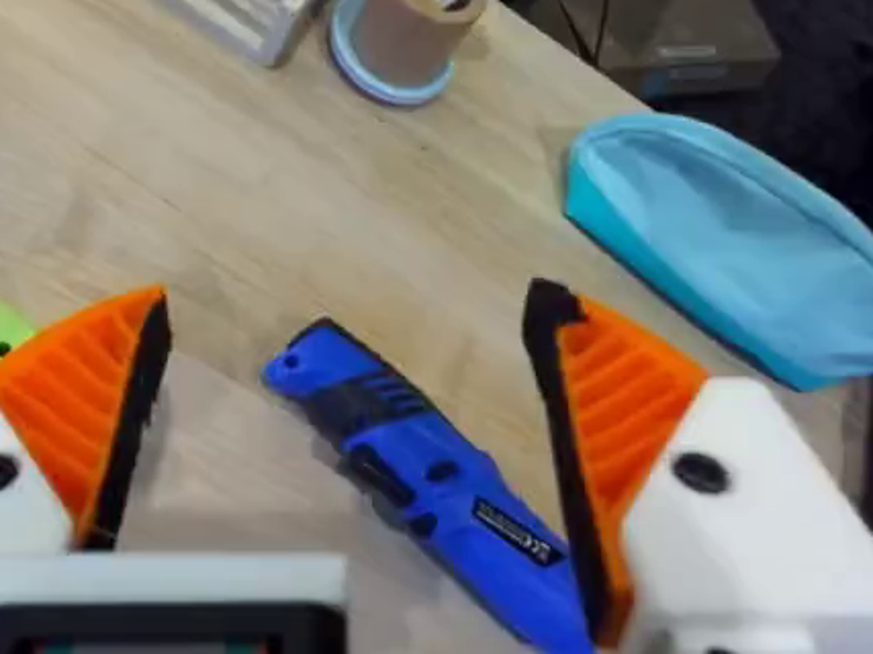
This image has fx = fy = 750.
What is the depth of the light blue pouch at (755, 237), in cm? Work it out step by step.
True span ≈ 10.1 cm
Edge pixels: (698, 319), (798, 178)
Span in pixels = √((798 - 698)² + (319 - 178)²) = 173 px
Distance from the camera = focal length × true span / span in pixels = 750 × 10.1 / 173 = 43.8 cm
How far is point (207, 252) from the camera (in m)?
0.367
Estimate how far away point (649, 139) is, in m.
0.411
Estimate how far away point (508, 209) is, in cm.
44.3
